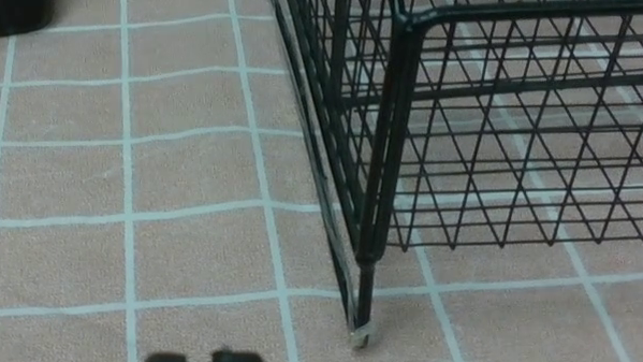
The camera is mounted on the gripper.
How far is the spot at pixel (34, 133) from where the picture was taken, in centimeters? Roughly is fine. That's 33cm.
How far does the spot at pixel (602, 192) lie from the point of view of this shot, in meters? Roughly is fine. The depth is 0.33m.
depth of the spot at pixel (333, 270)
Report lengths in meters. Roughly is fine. Approximately 0.29m.
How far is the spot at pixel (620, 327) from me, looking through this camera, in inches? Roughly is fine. Its depth is about 11in.
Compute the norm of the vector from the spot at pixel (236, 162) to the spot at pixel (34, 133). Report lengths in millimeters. The distance is about 73mm.
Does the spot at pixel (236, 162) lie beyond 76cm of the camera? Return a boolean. false
